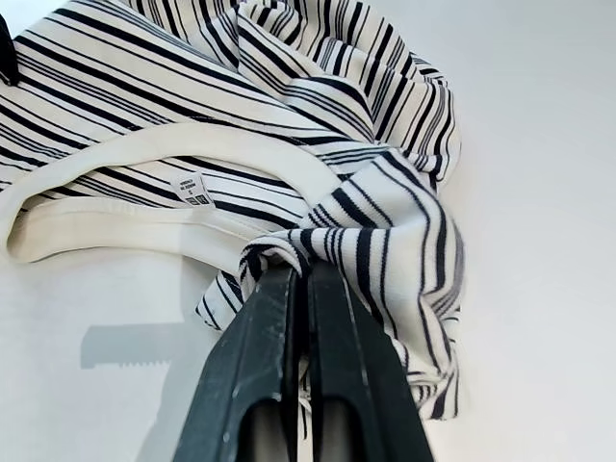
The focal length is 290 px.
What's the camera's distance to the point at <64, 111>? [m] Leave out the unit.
0.155
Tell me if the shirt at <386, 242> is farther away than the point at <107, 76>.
nope
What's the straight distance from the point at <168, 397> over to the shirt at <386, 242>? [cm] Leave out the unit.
11.0
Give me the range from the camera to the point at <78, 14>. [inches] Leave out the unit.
6.3
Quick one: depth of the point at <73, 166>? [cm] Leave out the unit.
14.5
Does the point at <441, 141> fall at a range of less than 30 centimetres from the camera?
yep
